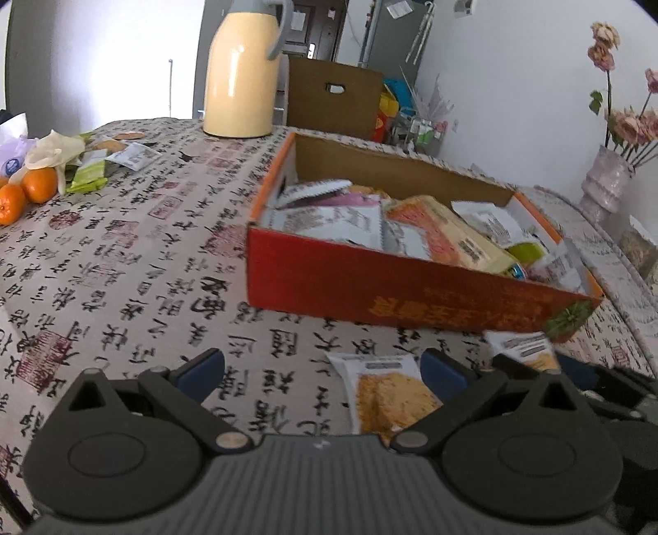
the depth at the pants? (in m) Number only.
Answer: pants not found
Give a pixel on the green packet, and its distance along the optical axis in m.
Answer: x=89, y=179, 0.290 meters
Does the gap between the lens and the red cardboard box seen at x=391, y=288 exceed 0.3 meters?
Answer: no
